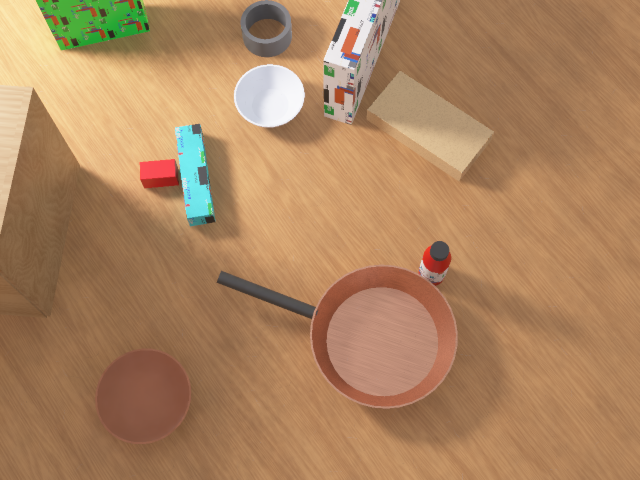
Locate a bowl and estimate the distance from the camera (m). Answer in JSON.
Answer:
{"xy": [269, 95], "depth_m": 1.683}

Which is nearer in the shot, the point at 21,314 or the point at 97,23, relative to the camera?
the point at 21,314

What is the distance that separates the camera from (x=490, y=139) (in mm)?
1635

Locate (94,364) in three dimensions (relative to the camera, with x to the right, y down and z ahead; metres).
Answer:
(-0.374, 0.207, 1.515)

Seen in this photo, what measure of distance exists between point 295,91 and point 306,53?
9.6 centimetres

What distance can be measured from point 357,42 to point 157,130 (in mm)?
413

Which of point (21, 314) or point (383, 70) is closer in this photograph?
point (21, 314)

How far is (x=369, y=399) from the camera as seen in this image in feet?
4.811

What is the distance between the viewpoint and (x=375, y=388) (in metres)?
1.493

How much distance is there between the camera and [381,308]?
1.540 metres

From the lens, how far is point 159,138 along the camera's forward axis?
1.658 meters

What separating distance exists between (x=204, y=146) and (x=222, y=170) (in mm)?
56

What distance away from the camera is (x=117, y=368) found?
1.482 metres

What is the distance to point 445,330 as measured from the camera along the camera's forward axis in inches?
59.30

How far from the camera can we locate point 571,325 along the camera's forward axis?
153.2cm

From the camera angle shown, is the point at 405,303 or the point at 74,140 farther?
the point at 74,140

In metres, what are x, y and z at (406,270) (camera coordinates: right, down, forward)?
(0.144, 0.051, 1.520)

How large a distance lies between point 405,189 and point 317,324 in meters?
0.301
